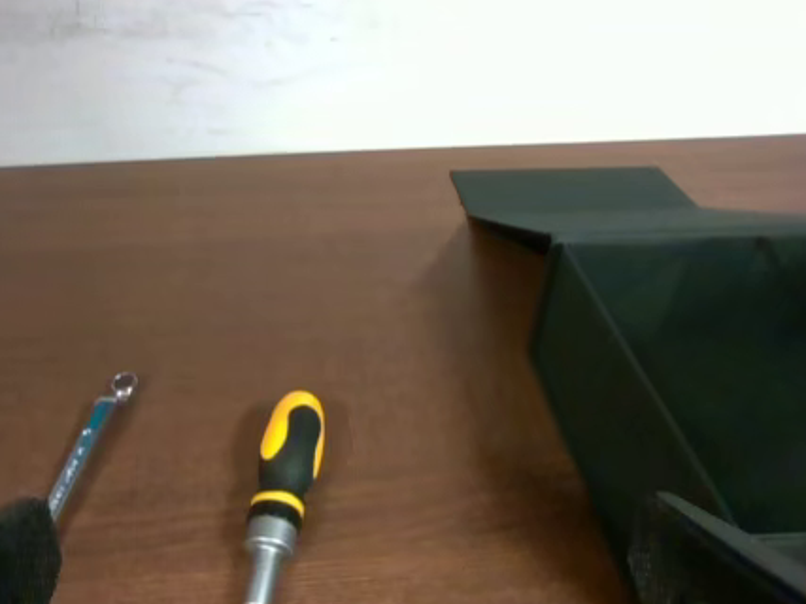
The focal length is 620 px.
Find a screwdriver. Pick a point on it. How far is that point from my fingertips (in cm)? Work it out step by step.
Where the fingertips would meet: pixel (342, 529), depth ≈ 9.5 cm
Screwdriver: pixel (295, 435), depth ≈ 29.4 cm
Ahead = object depth - fingertip depth = 29.4 - 9.5 = 19.9 cm
Right of the fingertips ≈ -2.4 cm
Down from the fingertips ≈ 2.5 cm
Total distance = sqrt(ahead^2 + right^2 + down^2) = sqrt(19.9^2 + (-2.4)^2 + 2.5^2) = 20.2 cm
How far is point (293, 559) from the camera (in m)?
0.274
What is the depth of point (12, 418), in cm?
33.7
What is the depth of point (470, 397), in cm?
35.3
